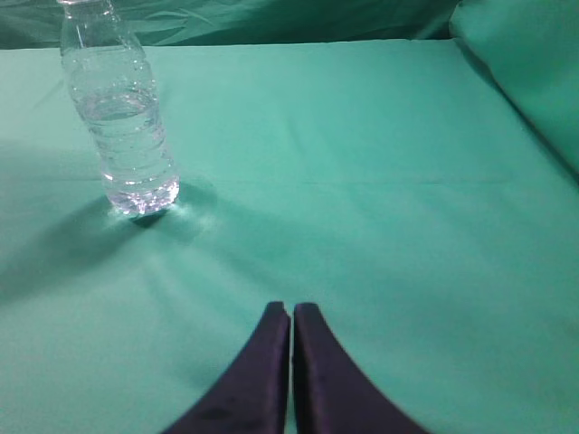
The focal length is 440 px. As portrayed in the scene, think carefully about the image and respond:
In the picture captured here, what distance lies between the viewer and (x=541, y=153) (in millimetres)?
376

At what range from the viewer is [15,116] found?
1.636 feet

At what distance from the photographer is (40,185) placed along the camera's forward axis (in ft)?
1.275

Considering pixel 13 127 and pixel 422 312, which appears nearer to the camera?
pixel 422 312

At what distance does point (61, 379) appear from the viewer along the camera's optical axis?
9.51 inches

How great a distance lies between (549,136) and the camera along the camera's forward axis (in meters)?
0.374

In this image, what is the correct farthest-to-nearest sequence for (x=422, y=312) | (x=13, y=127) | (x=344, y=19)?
(x=344, y=19)
(x=13, y=127)
(x=422, y=312)

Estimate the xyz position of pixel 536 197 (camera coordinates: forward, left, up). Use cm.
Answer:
(33.3, -18.2, 0.2)

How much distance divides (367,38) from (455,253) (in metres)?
0.439

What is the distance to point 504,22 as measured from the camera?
448 millimetres

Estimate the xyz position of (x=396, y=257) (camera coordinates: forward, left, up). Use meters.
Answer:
(0.294, -0.070, -0.037)

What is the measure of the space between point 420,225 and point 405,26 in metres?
0.409

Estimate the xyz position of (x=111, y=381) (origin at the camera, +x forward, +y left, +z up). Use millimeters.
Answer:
(238, 96, -96)

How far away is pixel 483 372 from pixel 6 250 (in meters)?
0.324

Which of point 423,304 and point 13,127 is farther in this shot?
point 13,127

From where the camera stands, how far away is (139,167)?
30.2 centimetres

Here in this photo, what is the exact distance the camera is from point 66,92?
21.37 inches

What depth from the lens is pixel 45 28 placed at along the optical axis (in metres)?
0.684

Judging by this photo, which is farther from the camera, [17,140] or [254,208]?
[17,140]

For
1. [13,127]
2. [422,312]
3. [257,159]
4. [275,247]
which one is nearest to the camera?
[422,312]

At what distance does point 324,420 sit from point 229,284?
0.224m

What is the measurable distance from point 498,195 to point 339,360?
0.961ft
